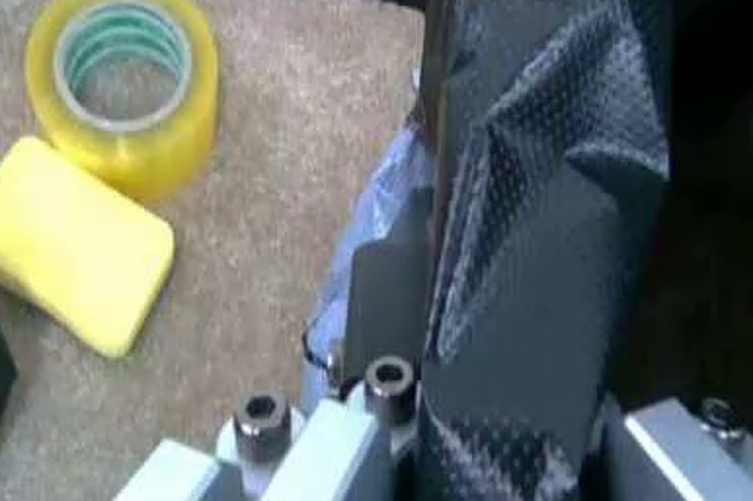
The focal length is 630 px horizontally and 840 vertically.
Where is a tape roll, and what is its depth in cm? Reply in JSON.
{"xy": [106, 20], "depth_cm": 43.6}
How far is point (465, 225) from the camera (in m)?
0.09
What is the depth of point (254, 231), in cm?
43.8
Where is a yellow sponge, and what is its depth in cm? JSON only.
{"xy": [53, 234], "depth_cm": 37.9}
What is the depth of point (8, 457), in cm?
35.4
